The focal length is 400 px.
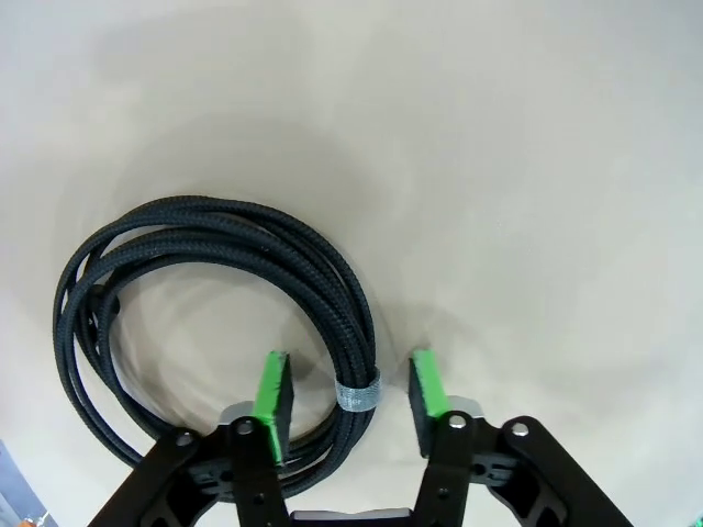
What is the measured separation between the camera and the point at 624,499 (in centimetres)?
18.1

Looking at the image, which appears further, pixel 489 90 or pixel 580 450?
pixel 580 450

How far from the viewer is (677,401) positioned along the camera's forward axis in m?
0.153

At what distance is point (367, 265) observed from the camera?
5.48 inches

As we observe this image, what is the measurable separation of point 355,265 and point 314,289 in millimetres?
19

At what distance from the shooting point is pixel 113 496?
2.87 inches

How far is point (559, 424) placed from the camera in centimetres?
15.9

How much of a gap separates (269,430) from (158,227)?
0.083m

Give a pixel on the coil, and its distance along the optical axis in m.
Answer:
(210, 318), 0.151 m

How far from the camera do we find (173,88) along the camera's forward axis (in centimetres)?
12.1

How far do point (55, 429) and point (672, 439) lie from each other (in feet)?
1.249

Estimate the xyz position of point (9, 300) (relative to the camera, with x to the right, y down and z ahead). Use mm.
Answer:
(-187, 16, 160)

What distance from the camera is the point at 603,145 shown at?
0.385 ft

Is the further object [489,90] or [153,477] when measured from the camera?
[489,90]

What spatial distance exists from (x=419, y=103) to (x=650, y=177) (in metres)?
0.095

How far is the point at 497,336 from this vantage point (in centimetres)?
14.5

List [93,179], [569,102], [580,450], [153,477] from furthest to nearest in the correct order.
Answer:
[580,450]
[93,179]
[569,102]
[153,477]

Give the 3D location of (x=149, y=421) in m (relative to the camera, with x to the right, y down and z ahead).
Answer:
(-0.098, 0.073, 0.168)
